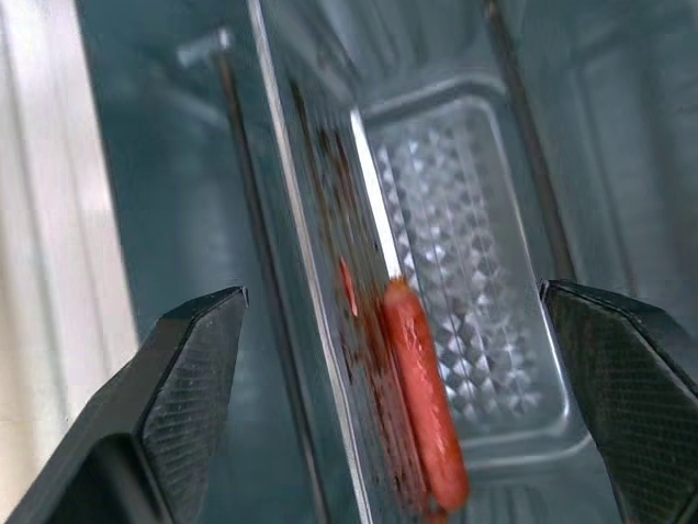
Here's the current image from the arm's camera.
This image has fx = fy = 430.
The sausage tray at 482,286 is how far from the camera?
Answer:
33cm
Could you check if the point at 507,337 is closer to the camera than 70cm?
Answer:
yes
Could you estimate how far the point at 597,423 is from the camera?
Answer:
8cm
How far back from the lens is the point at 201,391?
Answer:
7cm
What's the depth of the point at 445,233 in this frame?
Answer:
34cm
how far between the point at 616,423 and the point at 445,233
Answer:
27cm
